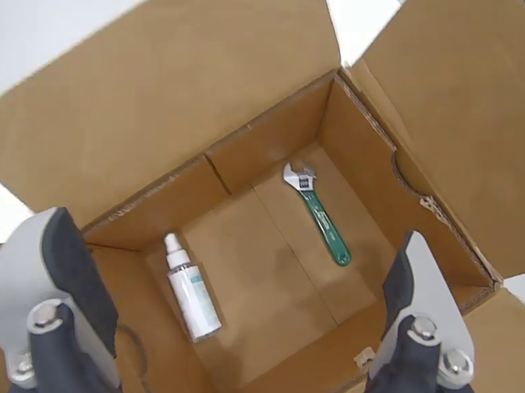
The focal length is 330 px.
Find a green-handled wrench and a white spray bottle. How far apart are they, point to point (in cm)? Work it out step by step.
Green-handled wrench: at (318, 213), depth ≈ 42.3 cm
White spray bottle: at (189, 291), depth ≈ 39.6 cm
Offset in the image plane ≈ 19.0 cm
Depth offset = 42.3 - 39.6 = 2.7 cm
Straight-line distance = √(offset in the image plane² + depth offset²) = √(19.0² + 2.7²) = 19.2 cm
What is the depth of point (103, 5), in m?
1.225
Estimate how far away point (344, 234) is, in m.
0.424
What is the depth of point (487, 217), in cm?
24.7
